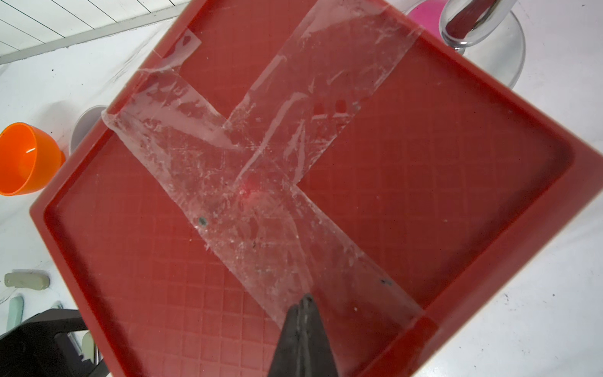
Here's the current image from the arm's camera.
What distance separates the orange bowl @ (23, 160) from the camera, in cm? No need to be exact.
46 cm.
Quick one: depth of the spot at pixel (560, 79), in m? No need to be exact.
0.27 m.
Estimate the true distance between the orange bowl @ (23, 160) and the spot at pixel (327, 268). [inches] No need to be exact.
24 in.
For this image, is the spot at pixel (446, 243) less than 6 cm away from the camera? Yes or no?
No.
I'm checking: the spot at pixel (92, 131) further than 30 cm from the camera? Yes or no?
No.
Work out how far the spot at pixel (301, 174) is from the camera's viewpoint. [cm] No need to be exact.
11 cm.
